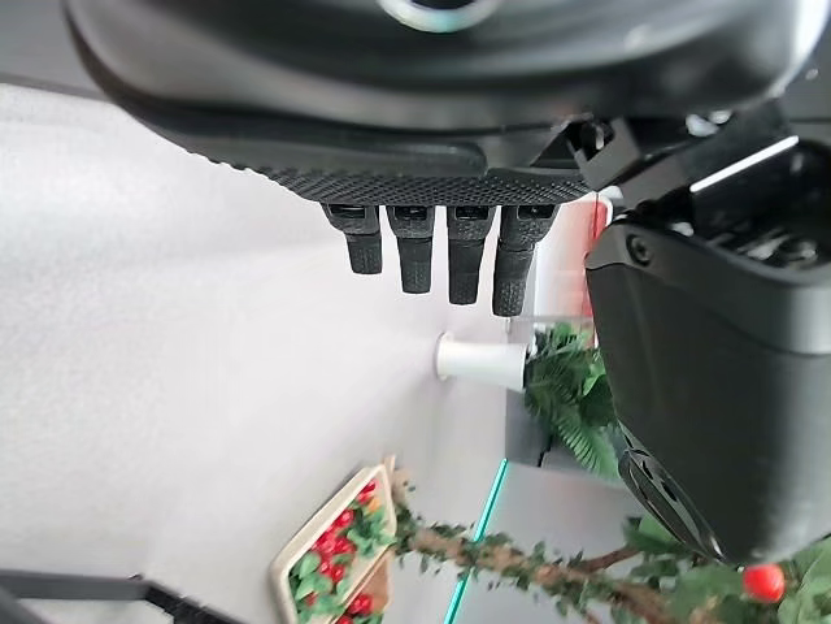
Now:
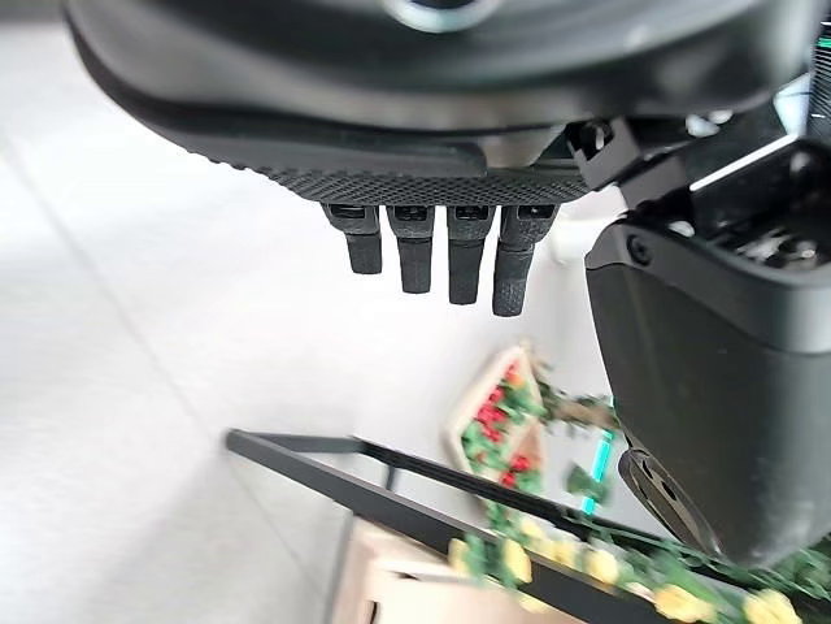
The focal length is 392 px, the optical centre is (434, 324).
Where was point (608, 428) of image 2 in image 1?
[463, 564]
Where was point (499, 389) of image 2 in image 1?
[348, 513]
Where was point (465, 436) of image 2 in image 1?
[295, 572]
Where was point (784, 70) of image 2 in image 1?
on the gripper
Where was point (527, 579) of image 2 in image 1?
out of view
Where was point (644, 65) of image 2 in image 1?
on the gripper
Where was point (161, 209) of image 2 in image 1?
out of view
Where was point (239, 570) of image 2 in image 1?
out of view
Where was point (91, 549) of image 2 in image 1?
out of view
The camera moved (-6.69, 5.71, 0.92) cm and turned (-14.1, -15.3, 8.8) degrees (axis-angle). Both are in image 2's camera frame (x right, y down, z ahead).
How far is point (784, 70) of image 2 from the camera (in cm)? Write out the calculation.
Match in image 1: it moves with the camera, so can't triangulate
Depth by eye ≈ 4.5 cm
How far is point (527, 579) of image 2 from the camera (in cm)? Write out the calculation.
Match in image 1: out of view, so can't triangulate
Depth by eye ≈ 35.0 cm
